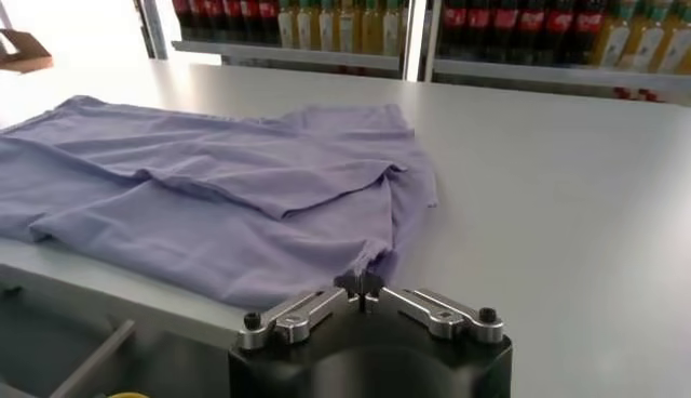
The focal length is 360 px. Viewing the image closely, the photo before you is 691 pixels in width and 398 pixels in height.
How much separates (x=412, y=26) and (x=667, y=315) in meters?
0.921

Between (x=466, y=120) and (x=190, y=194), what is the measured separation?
389 mm

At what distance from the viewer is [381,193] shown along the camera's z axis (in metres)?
0.349

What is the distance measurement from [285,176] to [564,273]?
0.262 metres

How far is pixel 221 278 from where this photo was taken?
266 mm

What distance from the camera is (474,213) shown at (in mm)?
346

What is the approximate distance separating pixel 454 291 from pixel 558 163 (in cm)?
25.8

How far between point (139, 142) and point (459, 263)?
401 mm

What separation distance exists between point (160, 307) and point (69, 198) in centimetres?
19.2

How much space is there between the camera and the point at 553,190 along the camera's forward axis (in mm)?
378

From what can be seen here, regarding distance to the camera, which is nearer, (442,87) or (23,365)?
(442,87)

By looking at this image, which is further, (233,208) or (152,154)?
(152,154)

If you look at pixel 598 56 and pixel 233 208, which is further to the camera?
pixel 598 56

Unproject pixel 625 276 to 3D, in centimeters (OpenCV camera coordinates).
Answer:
(21.9, 5.8, 28.1)

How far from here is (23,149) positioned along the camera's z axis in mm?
418

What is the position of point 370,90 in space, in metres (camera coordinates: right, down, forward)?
(0.038, -0.199, 0.631)

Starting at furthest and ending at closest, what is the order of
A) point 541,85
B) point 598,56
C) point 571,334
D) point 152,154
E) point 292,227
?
point 541,85
point 598,56
point 152,154
point 292,227
point 571,334

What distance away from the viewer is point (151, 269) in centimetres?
27.5

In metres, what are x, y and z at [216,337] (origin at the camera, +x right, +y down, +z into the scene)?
(-0.092, 0.093, 0.247)

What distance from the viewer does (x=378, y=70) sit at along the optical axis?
136.5 centimetres

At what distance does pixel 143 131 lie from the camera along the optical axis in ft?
1.558

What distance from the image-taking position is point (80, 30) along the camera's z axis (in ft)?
7.517

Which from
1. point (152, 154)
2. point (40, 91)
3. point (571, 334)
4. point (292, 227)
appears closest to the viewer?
point (571, 334)
